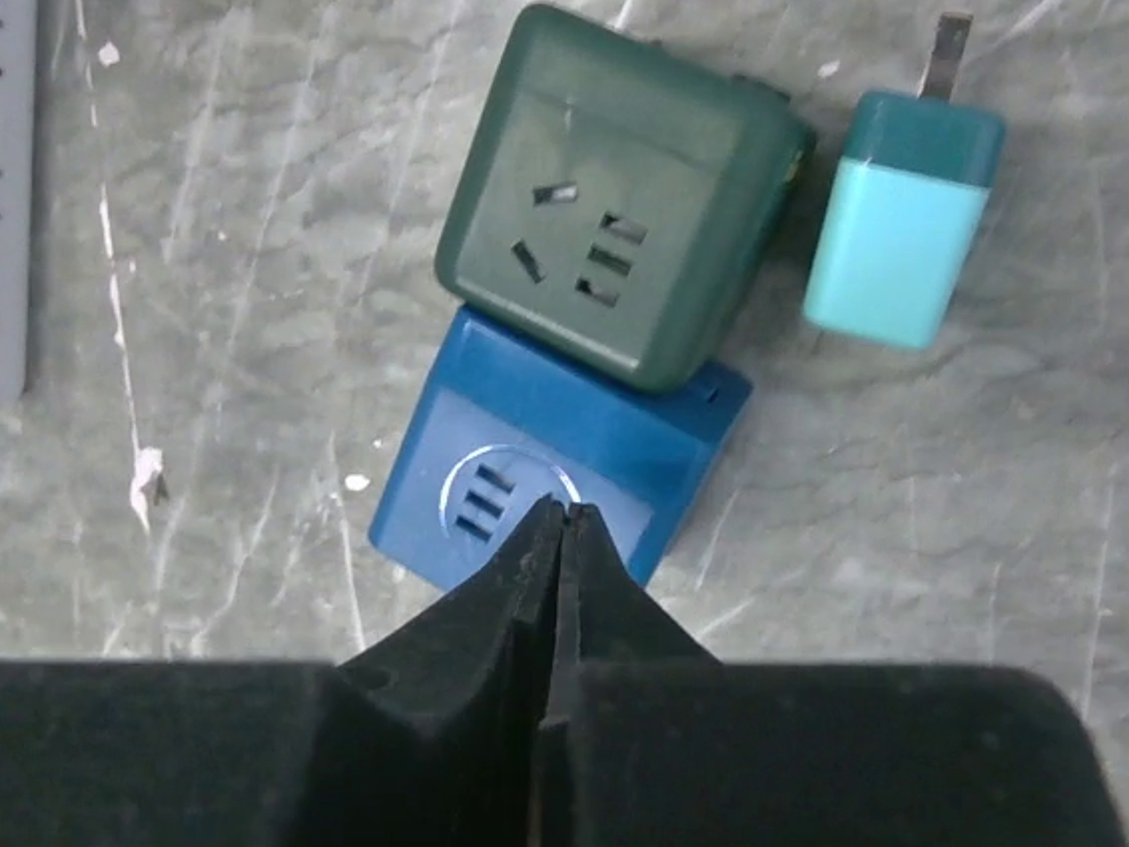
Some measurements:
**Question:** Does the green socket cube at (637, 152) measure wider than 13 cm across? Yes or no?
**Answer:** No

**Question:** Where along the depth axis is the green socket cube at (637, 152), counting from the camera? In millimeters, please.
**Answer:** 152 mm

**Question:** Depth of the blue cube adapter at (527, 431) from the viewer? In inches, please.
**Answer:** 6.7 in

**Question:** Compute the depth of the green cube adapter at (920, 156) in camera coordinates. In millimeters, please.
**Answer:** 153 mm

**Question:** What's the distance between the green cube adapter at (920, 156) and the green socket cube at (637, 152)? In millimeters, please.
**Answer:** 50 mm

